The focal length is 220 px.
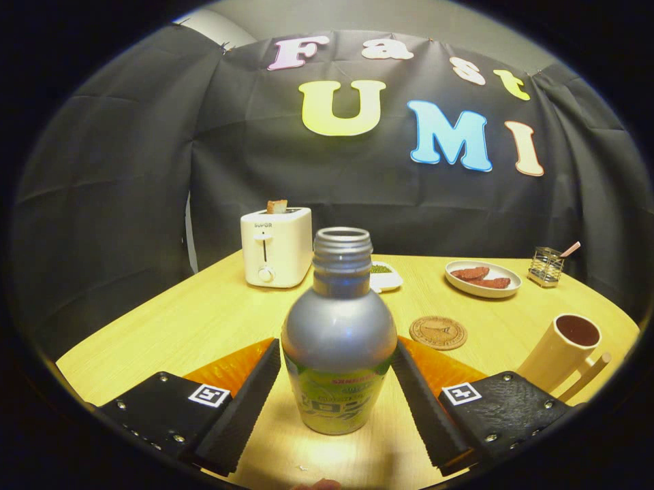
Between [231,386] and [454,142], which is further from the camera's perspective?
[454,142]

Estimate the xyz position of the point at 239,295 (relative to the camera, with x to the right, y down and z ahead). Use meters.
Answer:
(-0.167, 0.107, 0.392)

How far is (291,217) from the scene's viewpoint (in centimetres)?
39.5

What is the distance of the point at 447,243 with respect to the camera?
0.704 metres

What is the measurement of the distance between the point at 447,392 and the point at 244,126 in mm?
896

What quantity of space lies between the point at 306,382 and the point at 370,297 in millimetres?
63

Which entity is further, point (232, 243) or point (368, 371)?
point (232, 243)

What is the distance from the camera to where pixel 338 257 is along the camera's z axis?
9.3cm

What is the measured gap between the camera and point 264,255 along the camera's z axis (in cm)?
40.0

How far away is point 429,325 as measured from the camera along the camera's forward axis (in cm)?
28.9

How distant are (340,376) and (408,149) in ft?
2.487

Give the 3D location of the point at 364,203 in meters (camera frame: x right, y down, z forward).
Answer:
(0.121, -0.156, 0.703)

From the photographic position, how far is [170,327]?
26.8 centimetres

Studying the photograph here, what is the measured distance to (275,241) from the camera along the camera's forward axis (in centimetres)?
39.2

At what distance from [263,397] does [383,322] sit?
0.085 meters

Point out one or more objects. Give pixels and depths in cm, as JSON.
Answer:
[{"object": "bottle", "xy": [338, 333], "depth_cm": 9.0}, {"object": "table", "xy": [200, 320], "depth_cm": 29.9}]

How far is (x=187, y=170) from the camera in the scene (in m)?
0.690

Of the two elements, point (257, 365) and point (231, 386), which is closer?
point (231, 386)
